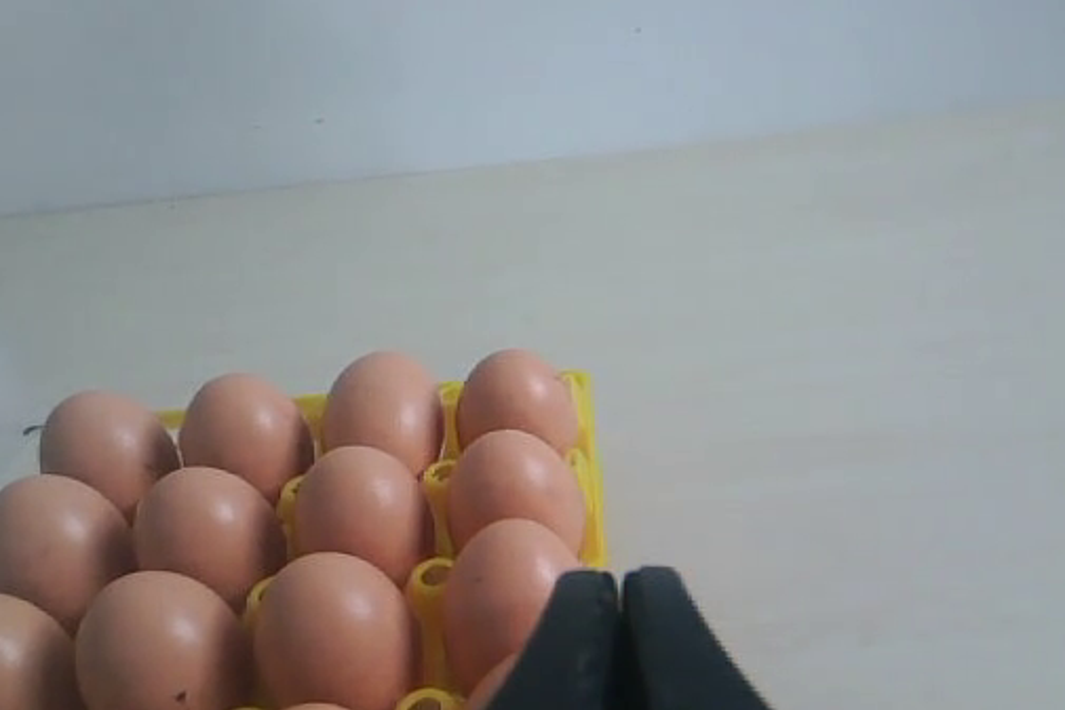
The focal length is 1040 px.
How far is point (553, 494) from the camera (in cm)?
30.8
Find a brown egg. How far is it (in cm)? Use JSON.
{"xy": [51, 544], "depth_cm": 30.6}
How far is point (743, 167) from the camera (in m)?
0.66
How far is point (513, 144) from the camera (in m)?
0.69
